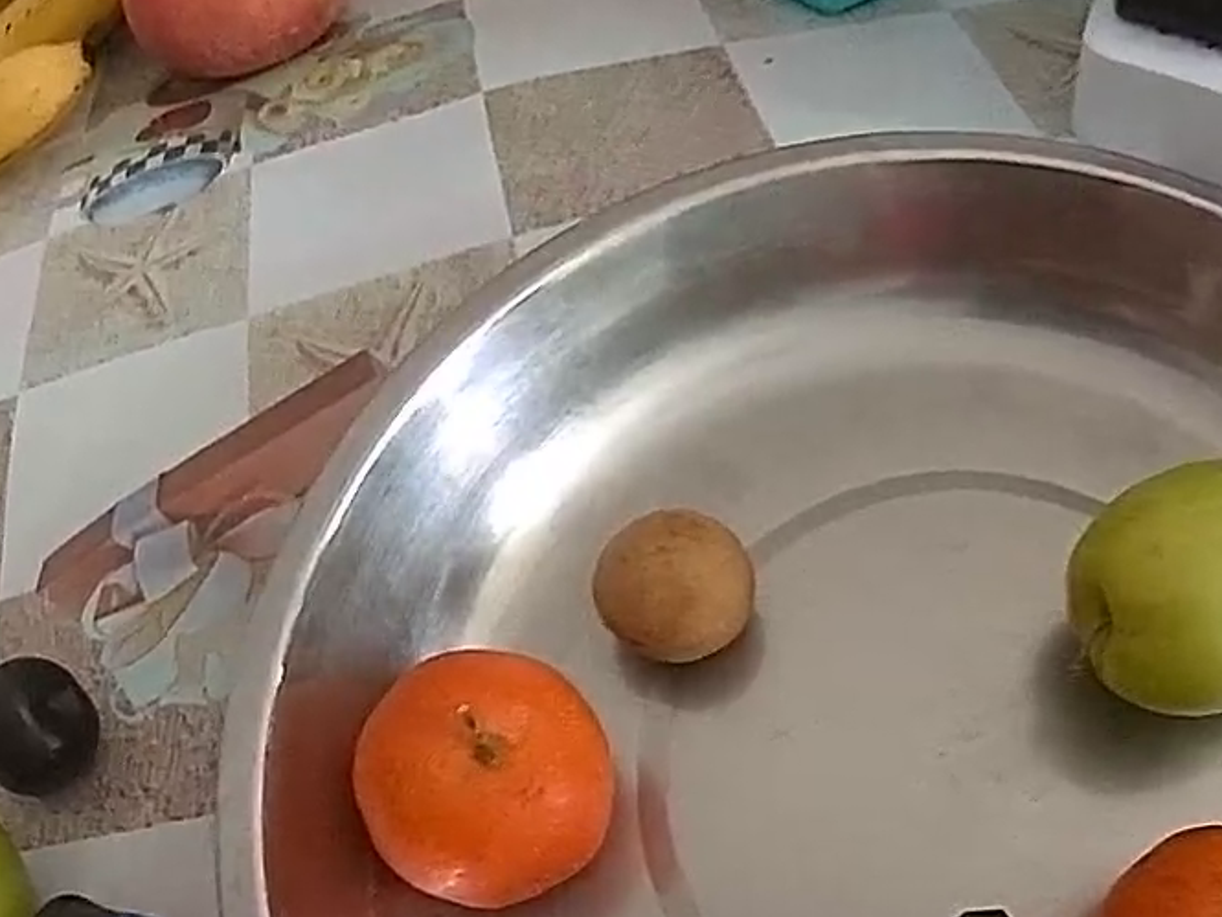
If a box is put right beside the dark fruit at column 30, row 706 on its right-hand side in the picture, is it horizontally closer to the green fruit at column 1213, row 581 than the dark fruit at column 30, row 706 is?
yes

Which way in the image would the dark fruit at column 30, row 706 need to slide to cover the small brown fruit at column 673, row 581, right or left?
right

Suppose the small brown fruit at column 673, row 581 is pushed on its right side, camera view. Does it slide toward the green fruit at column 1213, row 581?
no

